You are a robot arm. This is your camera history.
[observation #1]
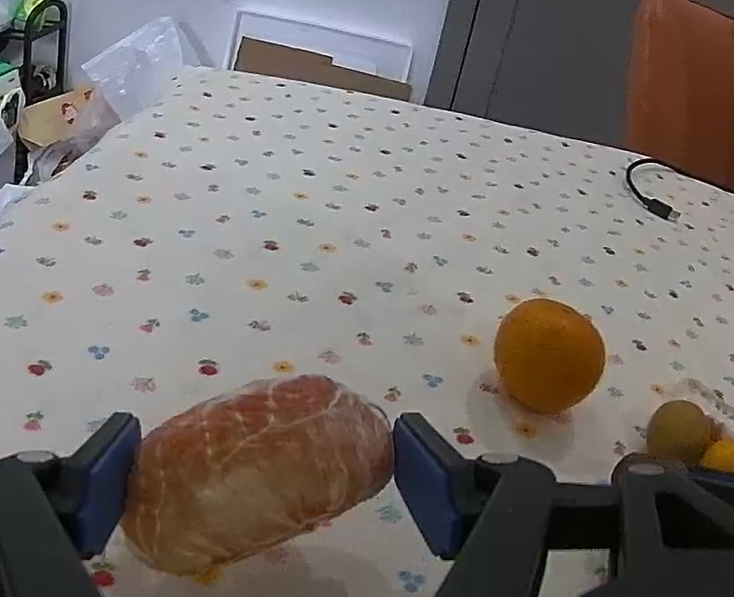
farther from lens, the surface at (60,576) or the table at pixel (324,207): The table at pixel (324,207).
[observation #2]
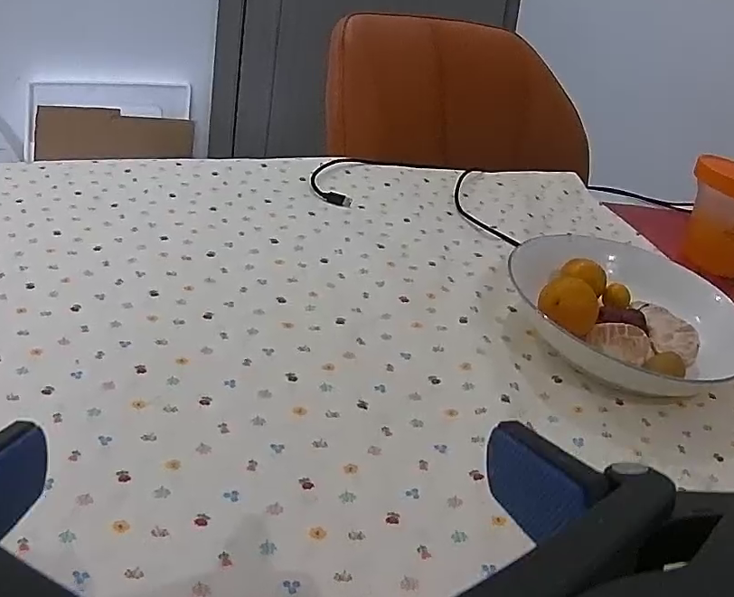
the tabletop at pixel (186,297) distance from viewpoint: 17.8in.
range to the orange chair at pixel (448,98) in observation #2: 36.9in.
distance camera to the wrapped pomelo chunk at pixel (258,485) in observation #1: 4.8in.
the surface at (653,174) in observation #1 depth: 20.7in.
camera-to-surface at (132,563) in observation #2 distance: 10.2in.
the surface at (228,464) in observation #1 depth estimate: 4.8in.
